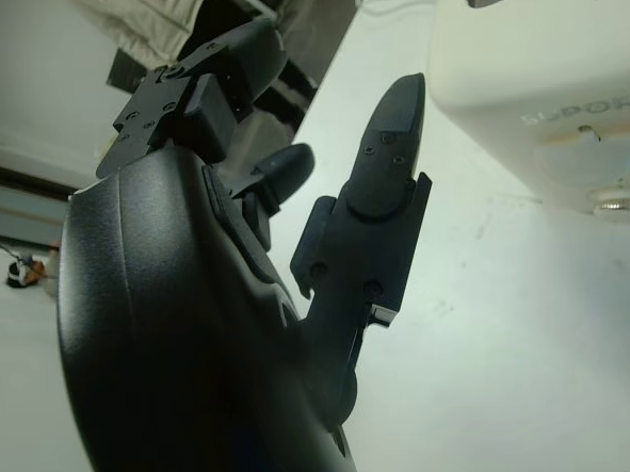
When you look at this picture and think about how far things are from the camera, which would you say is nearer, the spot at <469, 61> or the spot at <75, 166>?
The spot at <469, 61> is closest.
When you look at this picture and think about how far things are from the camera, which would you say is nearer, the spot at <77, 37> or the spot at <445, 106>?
The spot at <445, 106> is closest.
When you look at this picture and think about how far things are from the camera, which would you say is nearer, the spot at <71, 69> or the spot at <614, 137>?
The spot at <614, 137> is closest.
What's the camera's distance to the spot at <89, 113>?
3.41 m or so.
